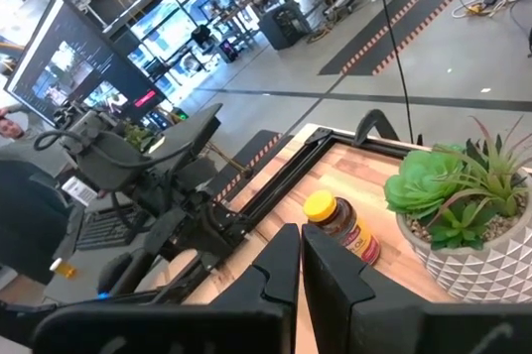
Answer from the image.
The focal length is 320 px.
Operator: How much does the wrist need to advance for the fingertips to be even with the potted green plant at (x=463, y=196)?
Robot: 184 millimeters
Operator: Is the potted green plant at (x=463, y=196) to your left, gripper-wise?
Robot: No
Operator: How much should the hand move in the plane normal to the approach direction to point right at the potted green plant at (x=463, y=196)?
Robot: 170 millimeters right; 64 millimeters down
